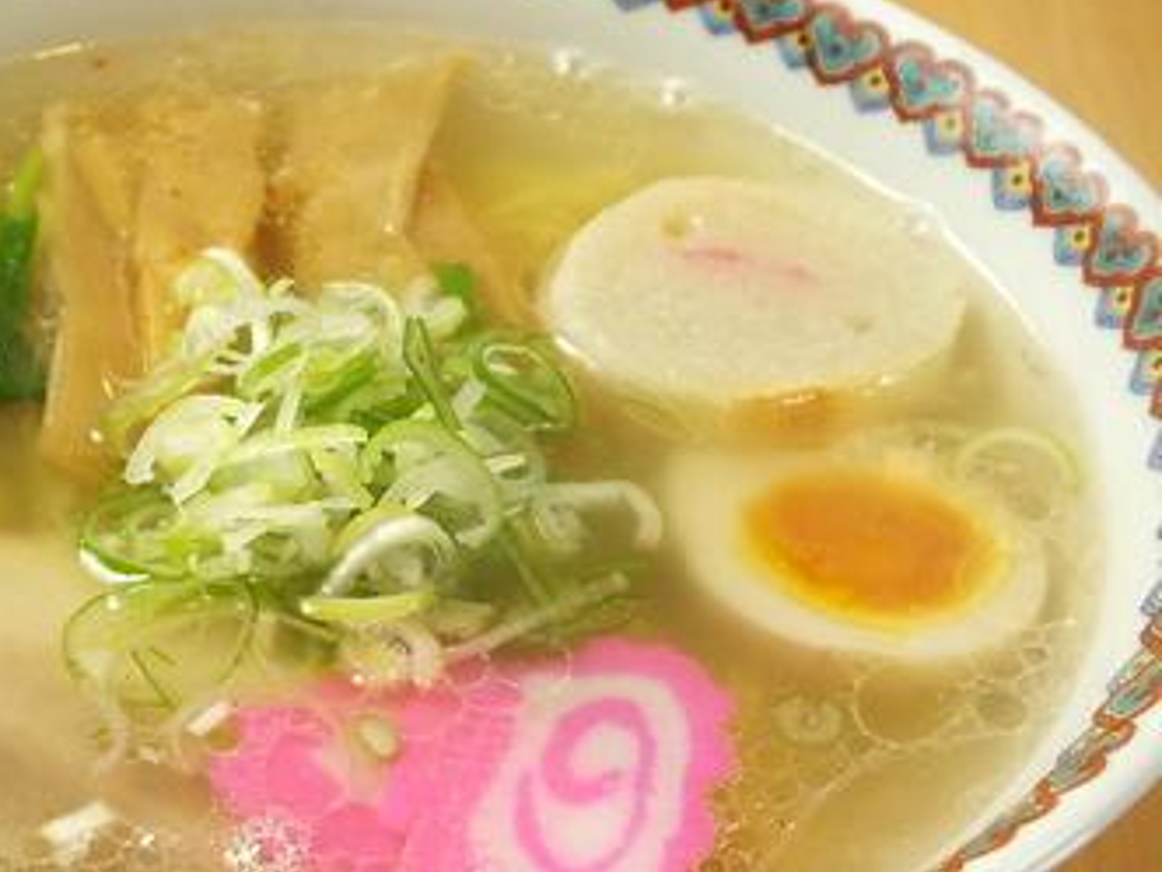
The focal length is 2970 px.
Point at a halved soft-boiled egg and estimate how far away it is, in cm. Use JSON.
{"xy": [855, 551], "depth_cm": 35.0}
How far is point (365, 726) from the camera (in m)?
0.33
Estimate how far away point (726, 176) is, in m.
0.41
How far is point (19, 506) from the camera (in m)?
0.36
